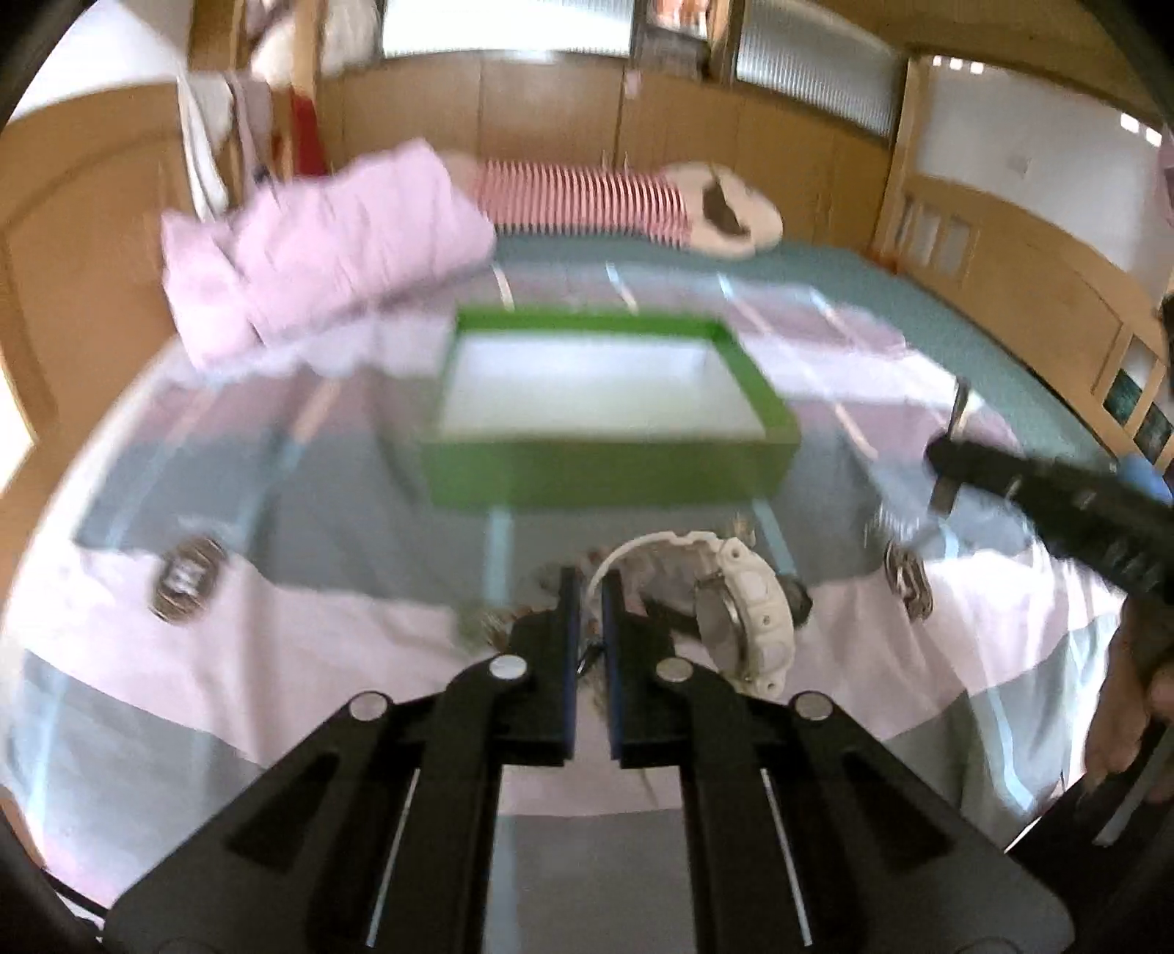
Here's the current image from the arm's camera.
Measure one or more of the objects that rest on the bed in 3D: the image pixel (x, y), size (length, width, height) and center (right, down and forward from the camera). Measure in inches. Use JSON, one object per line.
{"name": "green box", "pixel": [480, 472], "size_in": [11.5, 8.3, 2.5], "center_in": [0.6, -2.8, 15.0]}

